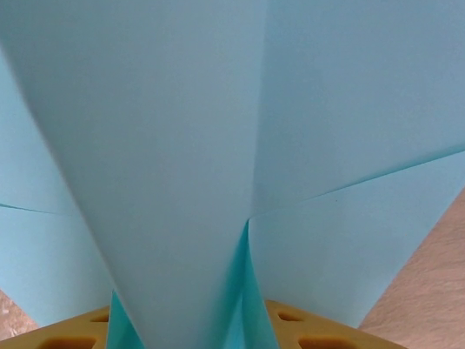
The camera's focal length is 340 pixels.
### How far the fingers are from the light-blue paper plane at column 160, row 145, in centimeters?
About 4.9 cm from the light-blue paper plane at column 160, row 145.

